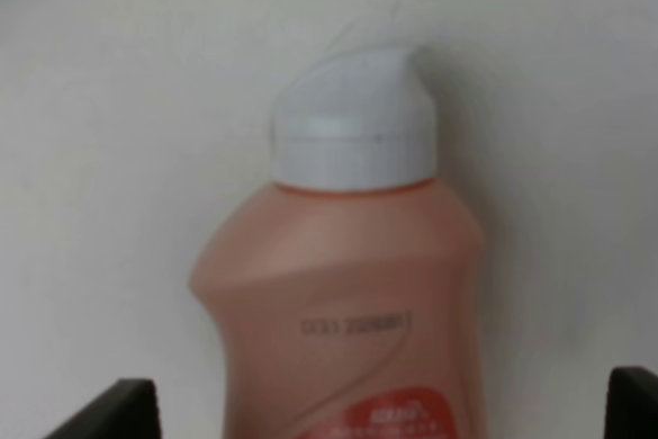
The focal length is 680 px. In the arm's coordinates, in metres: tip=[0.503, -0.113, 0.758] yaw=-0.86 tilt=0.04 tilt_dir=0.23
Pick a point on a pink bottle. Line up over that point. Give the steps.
Pink bottle: pixel (350, 334)
Where the gripper would land: (386, 410)
Gap right in the picture ~ -0.006 m
Gap up in the picture ~ 0.016 m
Picture right, in the arm's axes = (cos(yaw), sin(yaw)) = (cos(-0.86), sin(-0.86)) = (0.652, -0.758)
Picture up, in the arm's axes = (-sin(yaw), cos(yaw)) = (0.758, 0.652)
Move = gap right * picture right + gap up * picture up = -0.006 * (0.652, -0.758) + 0.016 * (0.758, 0.652) = (0.008, 0.015) m
Goal = tip + move = (0.503, -0.113) + (0.008, 0.015) = (0.511, -0.098) m
Length of the move = sqrt(0.008**2 + 0.015**2) = 0.017 m
Lined up before moving (within 0.02 m)? 0.017 < 0.02, so yes
